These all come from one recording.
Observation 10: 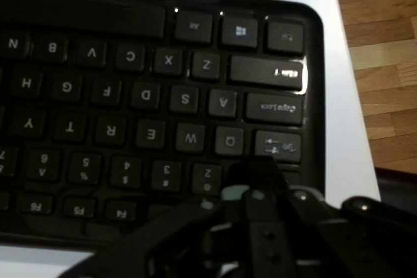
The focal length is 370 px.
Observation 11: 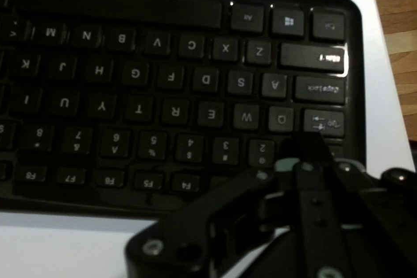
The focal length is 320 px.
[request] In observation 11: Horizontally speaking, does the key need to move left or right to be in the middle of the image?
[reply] right
